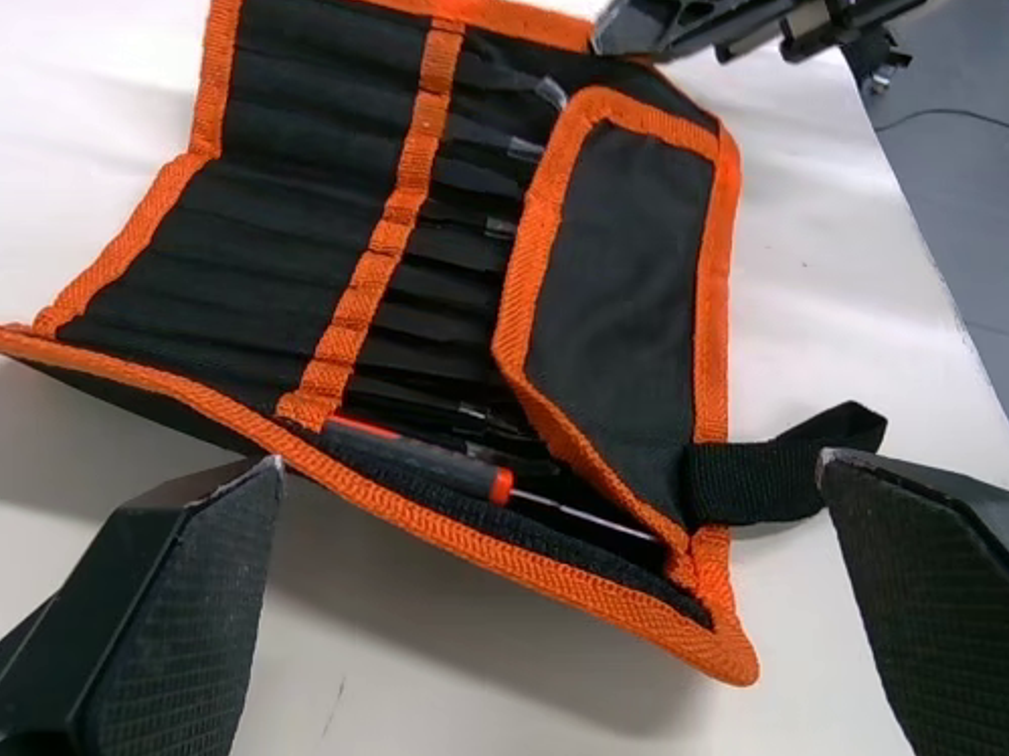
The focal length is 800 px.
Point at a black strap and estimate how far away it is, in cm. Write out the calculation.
Pixel: (739, 484)
Edges: (777, 436), (800, 518)
Size in the image = sqrt((800 - 777)**2 + (518 - 436)**2) = 85 px
Actual size ~ 2.0 cm
Depth = focal length * actual size / size in the image = 800 * 2.0 / 85 = 18.8 cm
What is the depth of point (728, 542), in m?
0.179
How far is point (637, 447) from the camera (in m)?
0.187
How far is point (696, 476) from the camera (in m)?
0.182
